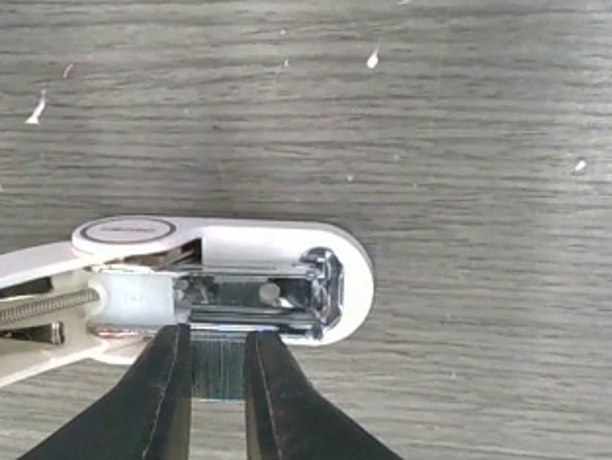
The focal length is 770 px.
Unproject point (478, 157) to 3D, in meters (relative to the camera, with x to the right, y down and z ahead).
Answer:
(0.037, -0.016, 0.172)

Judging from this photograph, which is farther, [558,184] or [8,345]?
[558,184]

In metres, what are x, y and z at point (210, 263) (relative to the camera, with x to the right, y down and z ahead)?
(-0.021, 0.007, 0.169)

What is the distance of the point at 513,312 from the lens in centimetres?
17.8

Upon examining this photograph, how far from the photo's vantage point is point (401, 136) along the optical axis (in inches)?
6.77

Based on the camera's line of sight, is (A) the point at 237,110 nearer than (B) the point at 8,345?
No

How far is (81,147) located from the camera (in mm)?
179

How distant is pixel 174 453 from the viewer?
0.330 feet

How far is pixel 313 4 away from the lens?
6.61 inches

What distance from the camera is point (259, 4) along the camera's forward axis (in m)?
0.169

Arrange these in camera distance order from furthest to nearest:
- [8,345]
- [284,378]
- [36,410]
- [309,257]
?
[36,410]
[309,257]
[8,345]
[284,378]

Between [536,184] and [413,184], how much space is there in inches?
1.03

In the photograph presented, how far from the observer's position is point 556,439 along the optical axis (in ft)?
0.602

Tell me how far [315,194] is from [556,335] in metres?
0.063

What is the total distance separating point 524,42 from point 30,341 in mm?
120

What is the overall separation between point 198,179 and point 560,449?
0.346ft

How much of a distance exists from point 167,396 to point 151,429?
0.012 m

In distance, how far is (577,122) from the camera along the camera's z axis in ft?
0.552

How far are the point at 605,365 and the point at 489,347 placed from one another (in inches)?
1.00

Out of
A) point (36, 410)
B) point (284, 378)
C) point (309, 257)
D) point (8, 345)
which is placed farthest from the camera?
point (36, 410)

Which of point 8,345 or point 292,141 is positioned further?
point 292,141

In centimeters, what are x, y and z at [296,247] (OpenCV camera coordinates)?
(-0.2, 0.4, 17.1)

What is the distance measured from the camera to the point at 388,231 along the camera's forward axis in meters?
0.177
